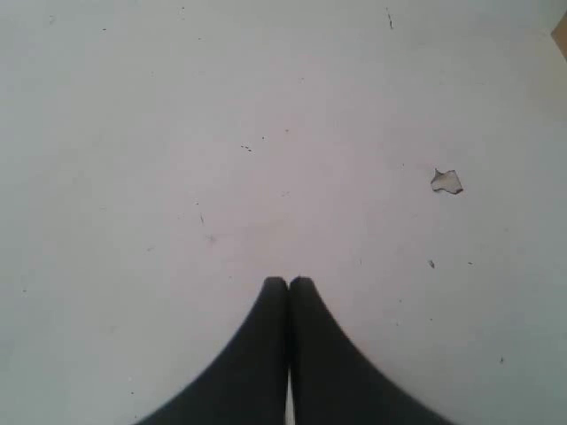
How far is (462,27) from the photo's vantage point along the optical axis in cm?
43.1

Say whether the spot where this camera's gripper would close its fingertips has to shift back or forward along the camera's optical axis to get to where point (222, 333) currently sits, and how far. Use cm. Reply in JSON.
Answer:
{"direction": "forward", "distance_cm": 10.1}

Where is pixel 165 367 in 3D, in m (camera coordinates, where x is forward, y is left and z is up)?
(0.209, 0.056, -0.084)

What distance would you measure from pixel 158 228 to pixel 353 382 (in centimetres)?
21.1

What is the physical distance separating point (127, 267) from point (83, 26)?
28.4cm

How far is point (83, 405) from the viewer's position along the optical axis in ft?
0.651

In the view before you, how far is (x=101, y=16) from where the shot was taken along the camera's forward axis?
43.0 centimetres

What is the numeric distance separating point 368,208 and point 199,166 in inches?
4.59

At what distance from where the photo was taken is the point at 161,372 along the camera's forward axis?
208 millimetres

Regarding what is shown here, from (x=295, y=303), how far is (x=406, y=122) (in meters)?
0.262

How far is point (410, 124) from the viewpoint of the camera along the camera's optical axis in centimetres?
33.1

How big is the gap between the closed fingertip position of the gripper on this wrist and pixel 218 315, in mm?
117

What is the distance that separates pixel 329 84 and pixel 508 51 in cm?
17.7

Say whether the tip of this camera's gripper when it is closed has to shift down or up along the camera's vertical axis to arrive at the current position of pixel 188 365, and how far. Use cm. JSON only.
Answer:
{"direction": "down", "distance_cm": 5.1}

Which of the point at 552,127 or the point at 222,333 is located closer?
the point at 222,333

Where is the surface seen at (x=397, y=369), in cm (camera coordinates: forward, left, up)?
(21.1, -5.5, -8.5)

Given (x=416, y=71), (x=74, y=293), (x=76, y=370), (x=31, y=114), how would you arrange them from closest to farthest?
(x=76, y=370)
(x=74, y=293)
(x=31, y=114)
(x=416, y=71)

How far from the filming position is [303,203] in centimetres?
27.8

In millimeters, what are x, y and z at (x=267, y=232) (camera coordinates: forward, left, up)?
(262, 9, -24)

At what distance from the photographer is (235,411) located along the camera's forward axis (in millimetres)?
61

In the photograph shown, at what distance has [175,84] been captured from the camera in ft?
1.176

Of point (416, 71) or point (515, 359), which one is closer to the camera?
point (515, 359)

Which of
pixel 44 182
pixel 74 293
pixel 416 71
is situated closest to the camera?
pixel 74 293

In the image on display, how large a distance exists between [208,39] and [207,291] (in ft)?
0.855

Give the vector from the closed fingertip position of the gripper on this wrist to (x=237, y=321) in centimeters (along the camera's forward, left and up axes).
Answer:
(10.5, 2.4, -3.5)

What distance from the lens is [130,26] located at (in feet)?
1.375

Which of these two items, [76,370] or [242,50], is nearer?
[76,370]
